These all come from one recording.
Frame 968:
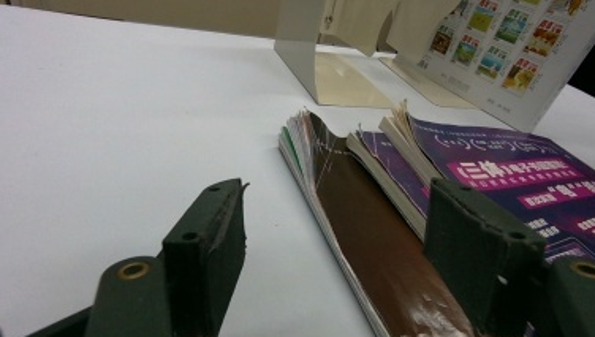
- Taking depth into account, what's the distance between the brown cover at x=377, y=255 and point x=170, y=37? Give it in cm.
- ~30.5 cm
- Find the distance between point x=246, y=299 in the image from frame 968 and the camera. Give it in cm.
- ~13.5 cm
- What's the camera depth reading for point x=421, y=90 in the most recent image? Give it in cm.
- ~37.9 cm
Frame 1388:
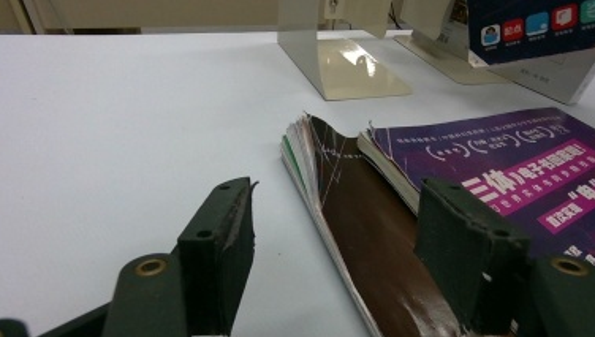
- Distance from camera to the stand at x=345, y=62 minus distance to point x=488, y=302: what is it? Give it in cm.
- ~26.3 cm
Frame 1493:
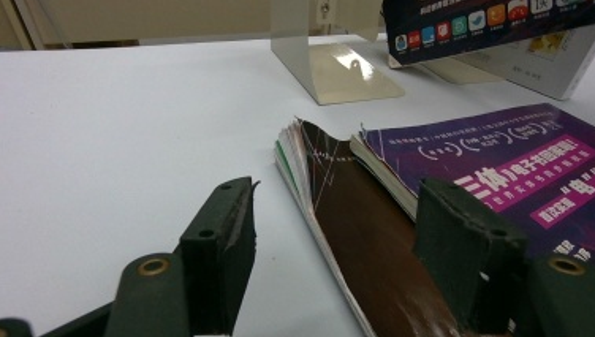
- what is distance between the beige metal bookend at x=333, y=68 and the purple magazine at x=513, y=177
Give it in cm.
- ~19.5 cm
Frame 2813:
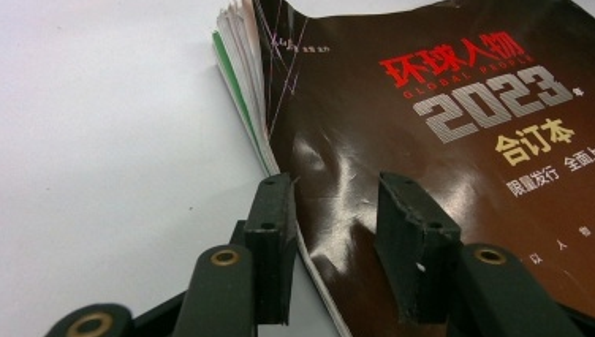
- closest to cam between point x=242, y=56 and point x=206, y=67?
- point x=242, y=56
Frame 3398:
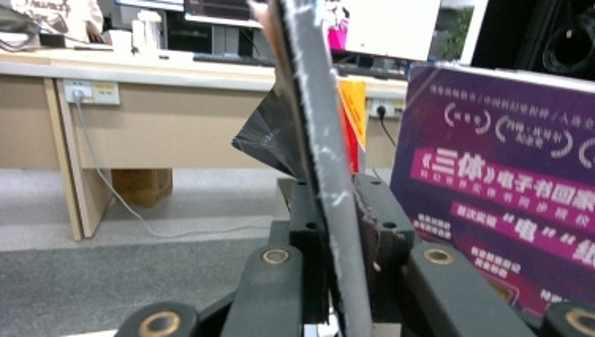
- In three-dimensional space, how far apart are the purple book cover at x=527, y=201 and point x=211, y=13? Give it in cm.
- ~166.2 cm
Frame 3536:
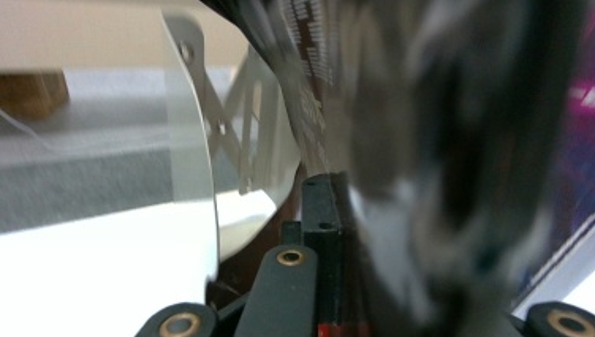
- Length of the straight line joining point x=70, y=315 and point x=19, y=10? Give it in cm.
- ~122.9 cm
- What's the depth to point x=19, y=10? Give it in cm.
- ~106.1 cm
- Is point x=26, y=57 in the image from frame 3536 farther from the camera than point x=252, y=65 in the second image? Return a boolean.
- true
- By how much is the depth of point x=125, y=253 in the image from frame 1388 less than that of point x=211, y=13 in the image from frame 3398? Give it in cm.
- 144.8 cm
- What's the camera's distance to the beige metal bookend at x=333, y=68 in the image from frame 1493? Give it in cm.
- ~32.9 cm
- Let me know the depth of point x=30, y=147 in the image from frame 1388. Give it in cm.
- ~19.5 cm
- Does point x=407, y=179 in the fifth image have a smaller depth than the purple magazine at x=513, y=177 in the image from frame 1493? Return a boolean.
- false
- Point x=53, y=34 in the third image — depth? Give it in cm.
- ~127.0 cm
